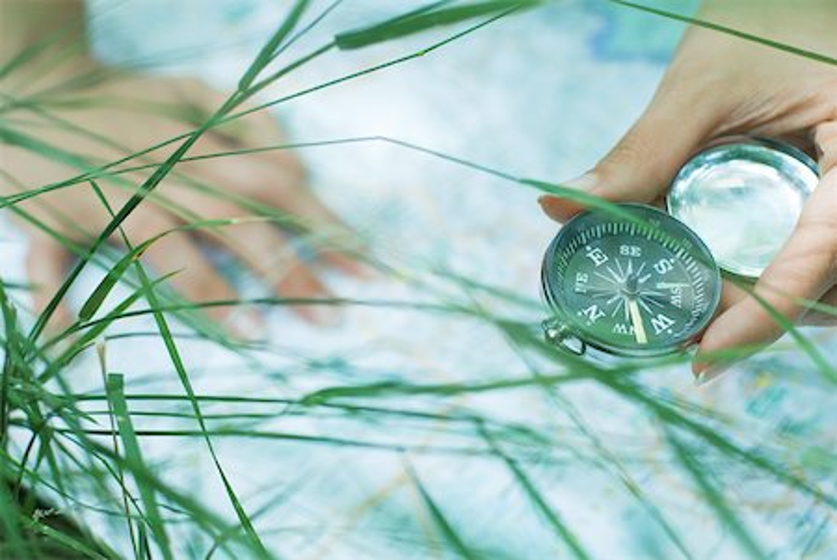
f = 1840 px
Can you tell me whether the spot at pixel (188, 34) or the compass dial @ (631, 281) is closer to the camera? compass dial @ (631, 281)
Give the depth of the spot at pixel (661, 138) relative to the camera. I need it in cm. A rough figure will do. 49
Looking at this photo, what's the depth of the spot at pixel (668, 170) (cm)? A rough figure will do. 49
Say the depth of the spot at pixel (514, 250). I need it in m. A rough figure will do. 0.57
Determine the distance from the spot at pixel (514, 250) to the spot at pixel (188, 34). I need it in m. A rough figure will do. 0.15
